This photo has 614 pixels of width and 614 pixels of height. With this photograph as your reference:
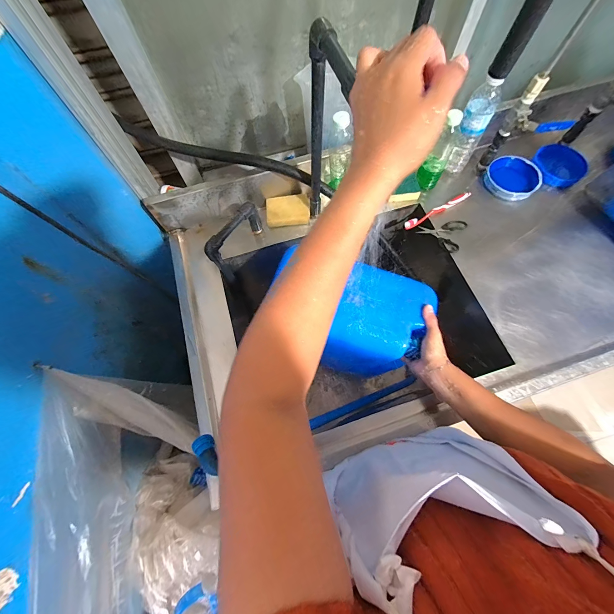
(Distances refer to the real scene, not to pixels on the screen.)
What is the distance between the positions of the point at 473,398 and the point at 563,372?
0.25 m

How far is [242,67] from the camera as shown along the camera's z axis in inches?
21.53

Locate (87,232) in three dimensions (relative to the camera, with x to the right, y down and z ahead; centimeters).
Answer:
(-49.4, -16.8, 61.2)

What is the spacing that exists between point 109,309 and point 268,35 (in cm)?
66.7

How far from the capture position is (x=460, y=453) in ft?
0.97

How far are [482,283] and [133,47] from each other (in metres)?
0.80

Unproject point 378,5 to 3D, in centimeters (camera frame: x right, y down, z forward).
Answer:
(13.6, -57.5, 51.8)

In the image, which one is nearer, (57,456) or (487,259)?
(57,456)

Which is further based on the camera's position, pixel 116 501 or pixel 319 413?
pixel 319 413

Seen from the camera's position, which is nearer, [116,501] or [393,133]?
[393,133]

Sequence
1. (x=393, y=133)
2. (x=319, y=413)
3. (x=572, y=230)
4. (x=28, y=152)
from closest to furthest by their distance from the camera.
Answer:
(x=393, y=133)
(x=28, y=152)
(x=572, y=230)
(x=319, y=413)

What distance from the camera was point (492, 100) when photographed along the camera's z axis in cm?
57.0

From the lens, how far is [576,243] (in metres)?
0.63

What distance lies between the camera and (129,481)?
0.56 meters

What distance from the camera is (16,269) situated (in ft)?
1.51

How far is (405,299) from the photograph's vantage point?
52.2 cm

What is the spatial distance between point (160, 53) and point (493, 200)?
78.8cm

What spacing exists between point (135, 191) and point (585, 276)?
101.3 centimetres

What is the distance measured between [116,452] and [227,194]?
58.1cm

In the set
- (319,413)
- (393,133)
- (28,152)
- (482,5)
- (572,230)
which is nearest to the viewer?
(393,133)

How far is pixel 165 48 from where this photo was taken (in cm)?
48.6

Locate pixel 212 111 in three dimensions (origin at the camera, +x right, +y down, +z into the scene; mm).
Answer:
(-209, -432, 601)

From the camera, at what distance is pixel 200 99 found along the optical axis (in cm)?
57.3
